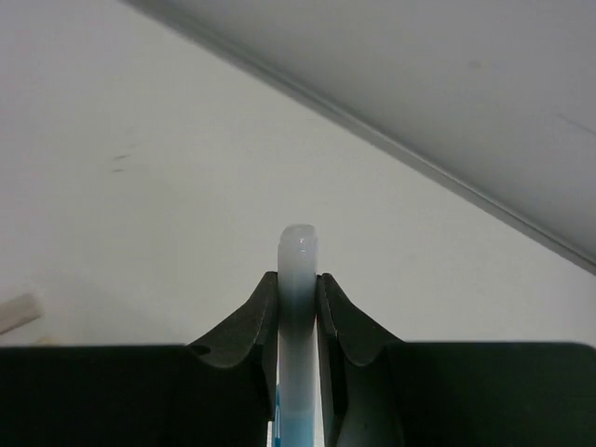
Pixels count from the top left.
From the camera's viewpoint, the farther of the point at (398, 253) and the point at (7, 240) is the point at (398, 253).
Measured from the camera, the point at (63, 18) is 0.44 m away.
Along the camera's viewing axis, the point at (154, 141) is 0.41 m out.
The range from the camera to the point at (450, 82) is 0.50 m.
From where the picture was taken, the point at (38, 35) is about 0.42 m away.
The distance from the camera to the point at (541, 60) is 0.44 m.
